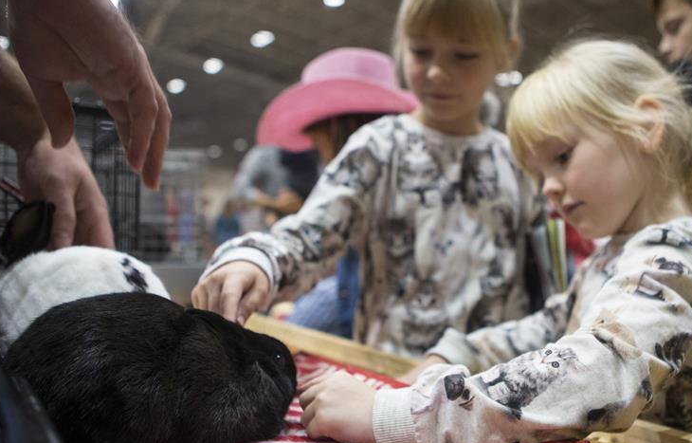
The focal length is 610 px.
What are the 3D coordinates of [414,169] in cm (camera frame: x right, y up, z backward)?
(13, 10, -115)

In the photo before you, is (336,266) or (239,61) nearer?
(336,266)

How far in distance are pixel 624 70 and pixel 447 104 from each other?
35 centimetres

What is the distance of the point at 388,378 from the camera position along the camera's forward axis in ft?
2.49

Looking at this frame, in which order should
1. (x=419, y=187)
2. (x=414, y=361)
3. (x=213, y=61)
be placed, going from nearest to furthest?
(x=414, y=361) < (x=419, y=187) < (x=213, y=61)

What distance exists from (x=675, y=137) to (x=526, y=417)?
0.47 meters

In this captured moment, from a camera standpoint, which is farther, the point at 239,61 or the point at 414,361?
the point at 239,61

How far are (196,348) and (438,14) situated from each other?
2.39 feet

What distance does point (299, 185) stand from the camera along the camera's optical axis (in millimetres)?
2484

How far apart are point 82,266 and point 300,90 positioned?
3.80 ft

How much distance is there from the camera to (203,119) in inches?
265

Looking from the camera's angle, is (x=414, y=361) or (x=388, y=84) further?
(x=388, y=84)

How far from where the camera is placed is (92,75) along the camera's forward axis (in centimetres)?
64

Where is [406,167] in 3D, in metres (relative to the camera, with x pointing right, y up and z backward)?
(0.11, 0.10, -1.15)

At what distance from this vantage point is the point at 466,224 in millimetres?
1134

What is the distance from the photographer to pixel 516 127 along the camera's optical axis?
84cm

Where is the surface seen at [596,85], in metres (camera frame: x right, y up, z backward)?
(0.32, 0.17, -0.79)

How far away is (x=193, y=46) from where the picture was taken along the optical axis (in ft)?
16.6

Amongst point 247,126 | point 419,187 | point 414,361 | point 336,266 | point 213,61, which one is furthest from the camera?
point 247,126

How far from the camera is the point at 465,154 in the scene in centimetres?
116

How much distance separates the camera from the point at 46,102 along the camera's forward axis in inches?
26.1

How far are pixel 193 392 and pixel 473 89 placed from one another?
786 mm

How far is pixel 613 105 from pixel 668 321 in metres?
0.31
